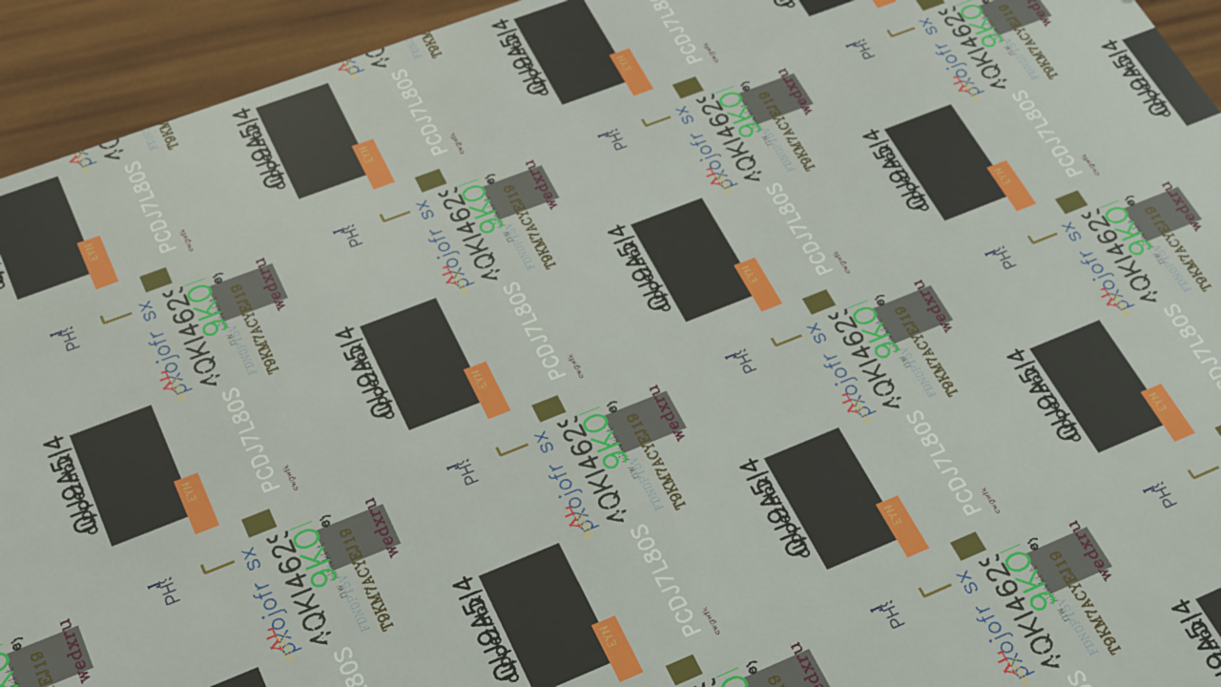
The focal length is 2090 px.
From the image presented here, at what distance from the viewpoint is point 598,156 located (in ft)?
1.247

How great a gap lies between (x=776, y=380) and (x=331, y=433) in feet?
0.249

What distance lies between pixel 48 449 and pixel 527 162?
0.324ft

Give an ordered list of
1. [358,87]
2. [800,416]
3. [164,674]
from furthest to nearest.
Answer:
[358,87] > [800,416] > [164,674]

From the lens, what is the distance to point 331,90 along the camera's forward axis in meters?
0.386

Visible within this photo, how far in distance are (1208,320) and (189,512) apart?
178 mm

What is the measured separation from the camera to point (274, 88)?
15.21 inches

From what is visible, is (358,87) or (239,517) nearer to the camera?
(239,517)

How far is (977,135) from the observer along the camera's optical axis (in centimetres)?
38.5

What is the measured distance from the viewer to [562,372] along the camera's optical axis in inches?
14.02

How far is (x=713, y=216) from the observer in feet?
1.226

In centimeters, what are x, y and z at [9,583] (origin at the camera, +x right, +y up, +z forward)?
(-9.6, -3.8, 33.4)

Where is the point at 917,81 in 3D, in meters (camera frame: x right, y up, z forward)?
(0.057, 0.049, 0.391)

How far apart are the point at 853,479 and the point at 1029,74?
0.309 feet

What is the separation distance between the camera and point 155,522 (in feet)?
1.115

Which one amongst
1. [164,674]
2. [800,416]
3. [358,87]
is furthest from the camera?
[358,87]

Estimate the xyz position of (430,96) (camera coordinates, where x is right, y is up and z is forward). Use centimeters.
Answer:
(-3.3, 4.6, 38.6)

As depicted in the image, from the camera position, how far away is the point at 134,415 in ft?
1.148

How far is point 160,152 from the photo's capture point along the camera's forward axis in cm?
37.8

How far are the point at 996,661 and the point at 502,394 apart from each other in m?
0.093

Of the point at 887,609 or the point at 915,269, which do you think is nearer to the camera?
the point at 887,609

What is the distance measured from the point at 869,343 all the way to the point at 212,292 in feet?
0.376
